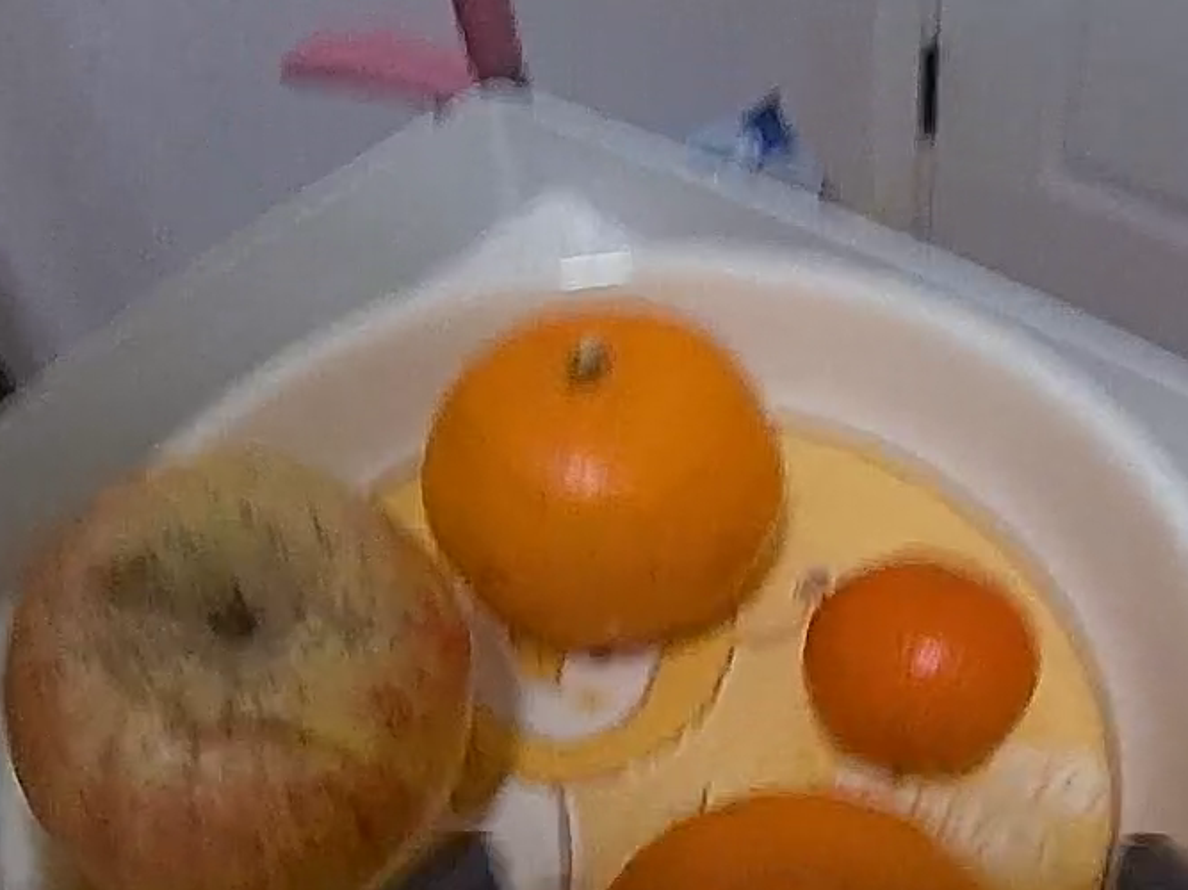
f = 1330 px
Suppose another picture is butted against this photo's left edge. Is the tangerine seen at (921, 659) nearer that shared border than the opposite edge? no
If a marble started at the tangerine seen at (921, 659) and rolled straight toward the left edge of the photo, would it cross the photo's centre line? yes
